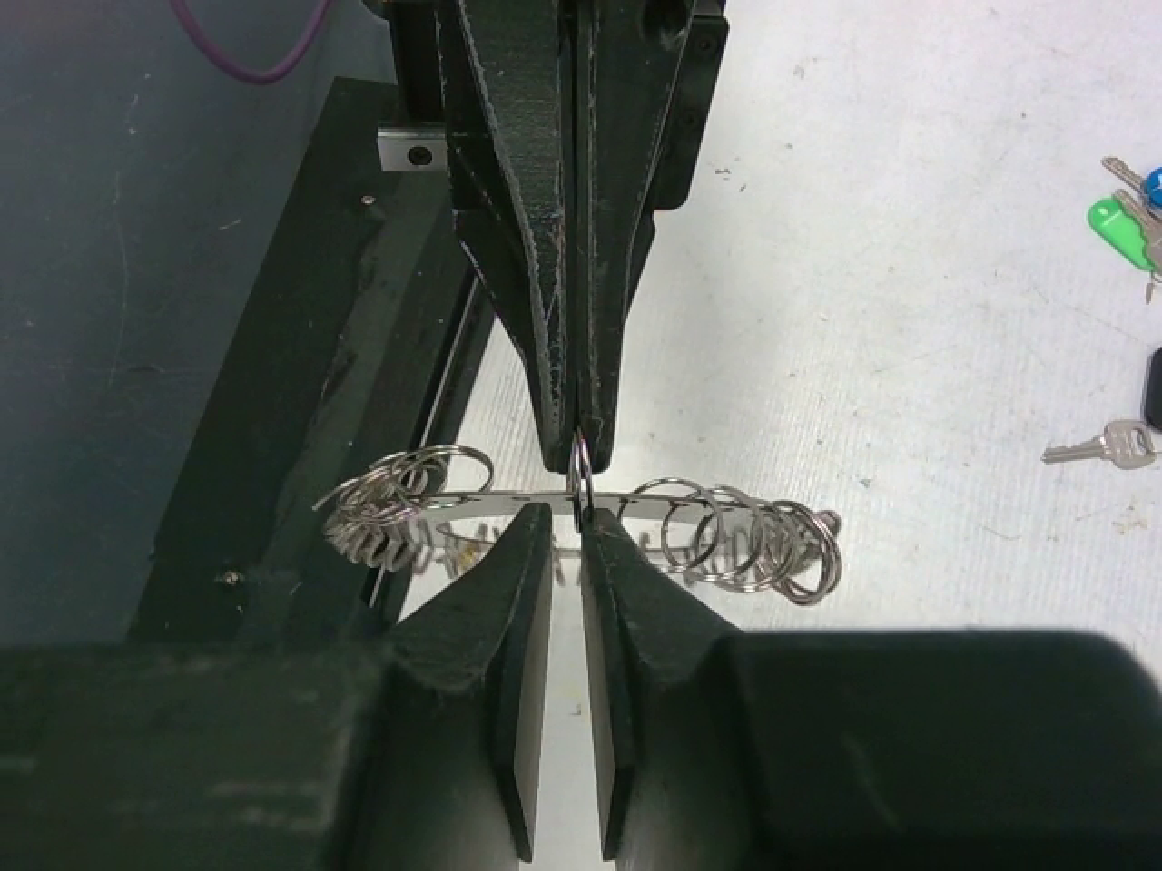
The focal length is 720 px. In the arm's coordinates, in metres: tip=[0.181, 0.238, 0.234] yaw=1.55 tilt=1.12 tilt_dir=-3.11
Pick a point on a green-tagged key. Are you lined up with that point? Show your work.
Green-tagged key: at (1108, 216)
Going straight down, the gripper lands at: (620, 576)
Error right in the picture ≈ 0.272 m
Error up in the picture ≈ 0.193 m
Picture right, in the arm's axes = (cos(yaw), sin(yaw)) = (cos(1.55), sin(1.55)) = (0.021, 1.000)
Picture up, in the arm's axes = (-sin(yaw), cos(yaw)) = (-1.000, 0.021)
Move = error right × picture right + error up × picture up = 0.272 × (0.021, 1.000) + 0.193 × (-1.000, 0.021) = (-0.187, 0.276) m
Target = tip + move = (0.181, 0.238) + (-0.187, 0.276) = (-0.006, 0.514) m
Distance to move = √((-0.187)² + 0.276²) = 0.333 m
Lined up (within 0.02 m)? 0.333 ≥ 0.02, so no
